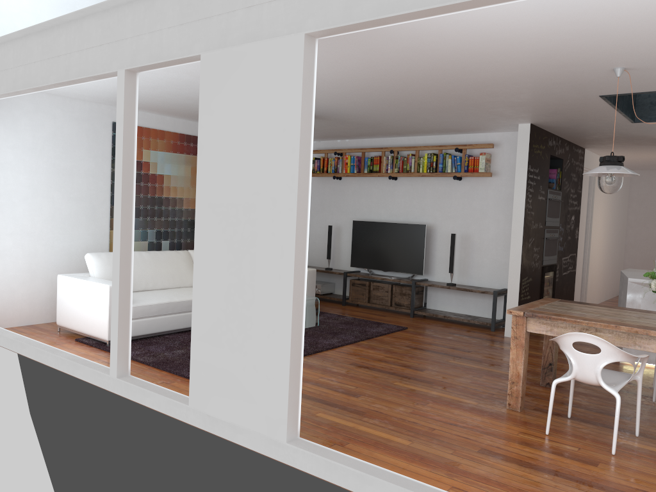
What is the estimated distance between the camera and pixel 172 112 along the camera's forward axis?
275 inches

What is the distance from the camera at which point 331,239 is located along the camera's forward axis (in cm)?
871

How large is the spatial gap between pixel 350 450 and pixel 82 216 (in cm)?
464

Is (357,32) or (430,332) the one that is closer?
(357,32)

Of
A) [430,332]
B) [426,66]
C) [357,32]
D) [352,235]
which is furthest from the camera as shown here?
[352,235]

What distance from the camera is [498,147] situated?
7328 millimetres

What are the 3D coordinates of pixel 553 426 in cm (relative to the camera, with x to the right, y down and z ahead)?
(153, 122, 384)

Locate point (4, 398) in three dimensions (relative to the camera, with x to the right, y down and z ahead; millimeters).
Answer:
(-3860, 1825, 6785)

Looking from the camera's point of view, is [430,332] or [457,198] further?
[457,198]

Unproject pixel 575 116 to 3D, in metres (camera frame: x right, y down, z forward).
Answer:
(2.60, -1.36, 5.98)

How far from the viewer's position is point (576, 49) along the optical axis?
368cm

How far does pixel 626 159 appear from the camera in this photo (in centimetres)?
956

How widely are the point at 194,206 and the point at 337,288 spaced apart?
8.52 feet

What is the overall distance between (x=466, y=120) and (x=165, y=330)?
4.07m

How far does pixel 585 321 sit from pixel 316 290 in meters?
5.30

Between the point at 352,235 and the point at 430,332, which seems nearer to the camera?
the point at 430,332

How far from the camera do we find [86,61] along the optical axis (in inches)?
167

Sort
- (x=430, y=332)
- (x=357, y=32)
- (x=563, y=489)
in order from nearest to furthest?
(x=563, y=489), (x=357, y=32), (x=430, y=332)

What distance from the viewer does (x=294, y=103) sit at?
9.44ft

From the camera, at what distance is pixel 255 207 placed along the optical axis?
3056 mm

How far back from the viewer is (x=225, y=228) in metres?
3.21

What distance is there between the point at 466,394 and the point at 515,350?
23.7 inches

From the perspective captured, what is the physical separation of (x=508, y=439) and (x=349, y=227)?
548 cm
